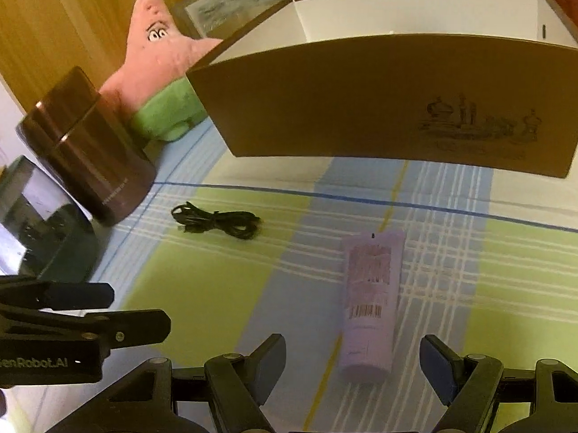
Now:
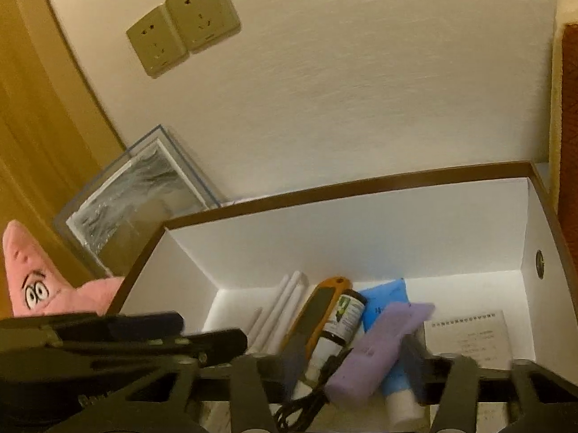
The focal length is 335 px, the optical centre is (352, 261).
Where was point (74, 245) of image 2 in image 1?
[187, 24]
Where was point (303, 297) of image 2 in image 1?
hidden
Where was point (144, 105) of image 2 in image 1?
out of view
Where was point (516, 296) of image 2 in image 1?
hidden
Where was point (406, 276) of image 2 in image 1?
hidden
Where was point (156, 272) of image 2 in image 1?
[282, 19]
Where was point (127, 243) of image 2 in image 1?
[232, 31]
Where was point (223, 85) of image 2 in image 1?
out of view
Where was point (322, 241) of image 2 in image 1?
[410, 13]
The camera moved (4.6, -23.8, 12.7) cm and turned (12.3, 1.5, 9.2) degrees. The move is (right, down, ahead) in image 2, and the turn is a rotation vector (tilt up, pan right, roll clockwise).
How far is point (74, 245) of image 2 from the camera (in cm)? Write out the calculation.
Same point in image 1: (187, 24)
Lens distortion: too large to triangulate
Depth by eye ≈ 35.3 cm
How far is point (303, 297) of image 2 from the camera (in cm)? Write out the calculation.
Same point in image 1: hidden, so can't triangulate
Depth by eye ≈ 33.5 cm
